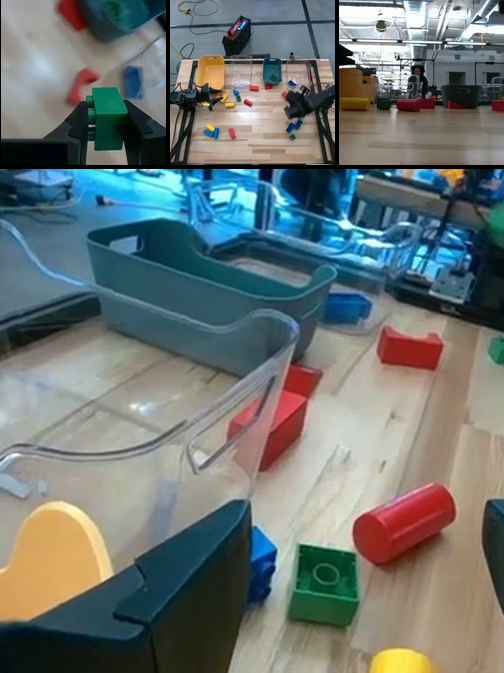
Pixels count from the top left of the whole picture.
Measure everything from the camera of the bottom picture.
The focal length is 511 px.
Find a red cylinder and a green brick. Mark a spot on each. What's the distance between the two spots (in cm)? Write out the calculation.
Red cylinder: at (404, 519), depth ≈ 28.2 cm
Green brick: at (325, 584), depth ≈ 24.1 cm
Offset in the image plane ≈ 5.0 cm
Depth offset = 28.2 - 24.1 = 4.1 cm
Straight-line distance = √(offset in the image plane² + depth offset²) = √(5.0² + 4.1²) = 6.5 cm
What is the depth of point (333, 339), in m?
0.55
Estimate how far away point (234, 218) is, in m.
0.70
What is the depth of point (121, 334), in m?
0.46
